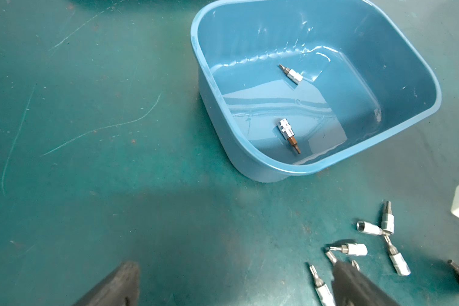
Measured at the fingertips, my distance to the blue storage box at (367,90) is twenty-eight centimetres.
